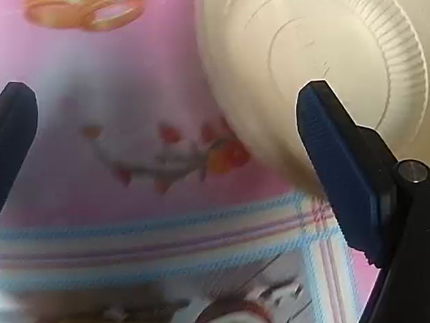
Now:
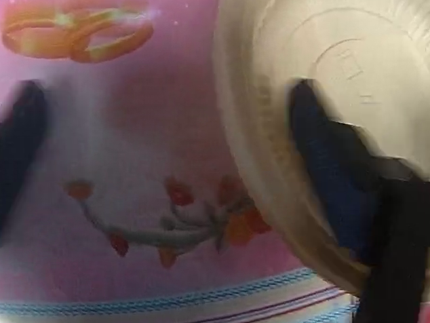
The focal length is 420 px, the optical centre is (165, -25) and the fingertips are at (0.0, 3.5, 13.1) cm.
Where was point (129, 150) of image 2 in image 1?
[129, 100]
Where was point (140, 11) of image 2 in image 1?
out of view
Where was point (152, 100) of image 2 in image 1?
[146, 61]
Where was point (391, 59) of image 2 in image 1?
[341, 33]
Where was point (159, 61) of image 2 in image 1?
[151, 31]
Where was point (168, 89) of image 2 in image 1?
[159, 52]
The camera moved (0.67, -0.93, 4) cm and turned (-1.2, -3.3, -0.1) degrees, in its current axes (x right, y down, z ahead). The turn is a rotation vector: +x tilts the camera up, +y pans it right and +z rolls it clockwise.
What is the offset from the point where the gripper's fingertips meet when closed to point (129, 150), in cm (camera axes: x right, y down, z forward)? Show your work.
Match in image 1: (129, 100)
Lens distortion: too large to triangulate
Depth by eye ≈ 12.7 cm
Right of the camera ≈ -1.1 cm
Down from the camera ≈ 5.7 cm
Offset = (right, down, depth) - fingertips = (-1.1, 5.7, 12.7) - (0.0, 3.5, 13.1) = (-1.1, 2.2, -0.4) cm
If I closed now, would that point be between the fingertips? no
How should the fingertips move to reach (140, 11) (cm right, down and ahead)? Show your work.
Match in image 1: out of view, so can't triangulate
Depth by eye ≈ 15.4 cm
Right of the camera = (x - centre x) * depth / focal length = (140 - 165) * 15.4 / 420 = -0.9 cm
Down from the camera = (y - centre y) * depth / focal length = (11 - (-25)) * 15.4 / 420 = 1.3 cm
Offset = (right, down, depth) - fingertips = (-0.9, 1.3, 15.4) - (0.0, 3.5, 13.1) = (-0.9, -2.2, 2.3) cm
If I closed now, would that point be between the fingertips? no
